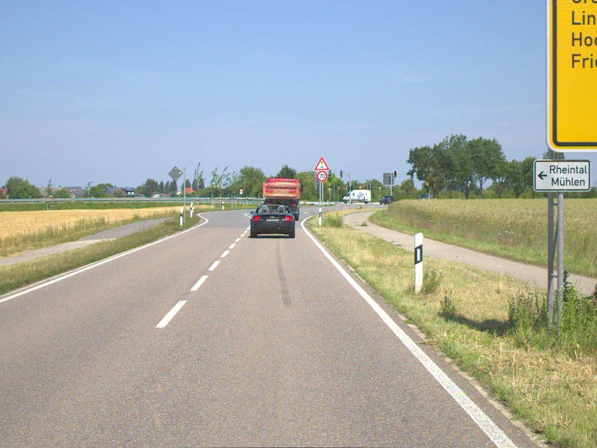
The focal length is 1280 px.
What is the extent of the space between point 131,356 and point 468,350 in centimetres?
327

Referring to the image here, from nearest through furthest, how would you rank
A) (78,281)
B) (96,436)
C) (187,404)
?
(96,436), (187,404), (78,281)

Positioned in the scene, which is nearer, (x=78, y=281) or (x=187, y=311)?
(x=187, y=311)

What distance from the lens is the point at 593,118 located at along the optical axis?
13.2m

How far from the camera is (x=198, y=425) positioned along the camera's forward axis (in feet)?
28.6

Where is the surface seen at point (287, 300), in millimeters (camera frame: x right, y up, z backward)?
(-166, -1151, -19354)

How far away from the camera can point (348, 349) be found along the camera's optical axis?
1315 cm

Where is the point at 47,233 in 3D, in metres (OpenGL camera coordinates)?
(-12.00, -0.46, -61.01)

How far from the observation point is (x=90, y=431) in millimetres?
8522

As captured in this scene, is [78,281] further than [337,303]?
Yes

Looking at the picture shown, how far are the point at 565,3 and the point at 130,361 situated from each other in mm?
5695

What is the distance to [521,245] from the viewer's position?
43.4 meters

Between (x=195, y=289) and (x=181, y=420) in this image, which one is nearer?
(x=181, y=420)

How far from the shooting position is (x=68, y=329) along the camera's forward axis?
15.1 m

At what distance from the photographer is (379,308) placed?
1811 cm

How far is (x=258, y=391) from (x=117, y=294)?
10.8m

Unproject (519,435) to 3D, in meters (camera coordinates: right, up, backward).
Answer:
(1.46, -1.38, -8.46)

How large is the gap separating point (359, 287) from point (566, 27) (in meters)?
9.91

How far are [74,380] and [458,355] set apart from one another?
3.92 metres

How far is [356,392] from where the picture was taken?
404 inches

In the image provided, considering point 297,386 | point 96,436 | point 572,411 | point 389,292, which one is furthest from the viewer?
point 389,292

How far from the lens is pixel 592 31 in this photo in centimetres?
1315

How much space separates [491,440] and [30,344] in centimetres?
674
